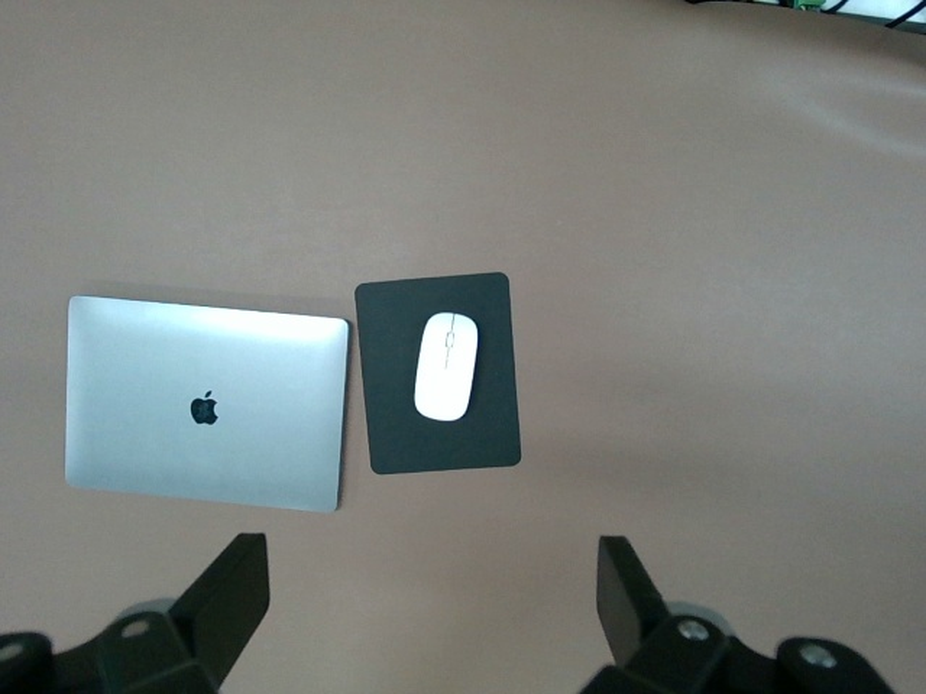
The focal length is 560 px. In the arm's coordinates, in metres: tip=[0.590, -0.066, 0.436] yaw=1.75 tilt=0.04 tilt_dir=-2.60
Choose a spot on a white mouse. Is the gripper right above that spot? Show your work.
White mouse: pixel (452, 333)
Where the gripper would land: (465, 393)
Error right in the image ≈ -0.013 m
Error up in the image ≈ 0.063 m
Image right, in the arm's axes = (cos(yaw), sin(yaw)) = (cos(1.75), sin(1.75)) = (-0.178, 0.984)
Image up, in the arm's axes = (-sin(yaw), cos(yaw)) = (-0.984, -0.178)
Move = error right × image right + error up × image up = -0.013 × (-0.178, 0.984) + 0.063 × (-0.984, -0.178) = (-0.060, -0.024) m
Target = tip + move = (0.590, -0.066) + (-0.060, -0.024) = (0.530, -0.090) m
Length of the move = √((-0.060)² + (-0.024)²) = 0.065 m
Lined up (within 0.02 m)? 0.065 ≥ 0.02, so no
